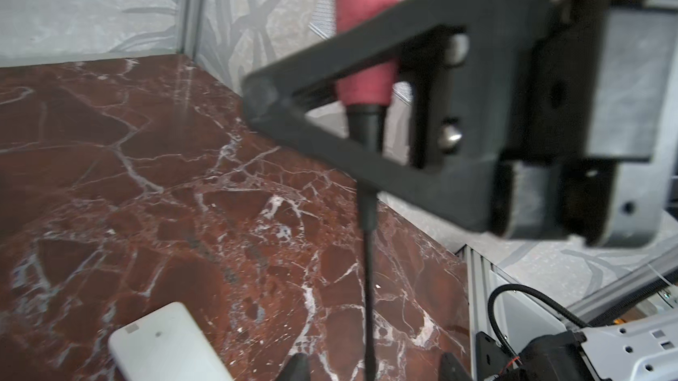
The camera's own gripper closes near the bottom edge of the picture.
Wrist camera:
How much do the fingers need to go left or right to get in line with the wide white remote near (172, 374), in cm? Roughly 16.0 cm to the left for the wide white remote near (172, 374).
Give the up/down error between the gripper's forward axis and the wide white remote near (172, 374), measured in the wrist camera view. Give it in cm. Jog 11.9 cm down.
How much approach distance remains between the fingertips and the wide white remote near (172, 374), in cm? 8.1 cm along the approach axis.
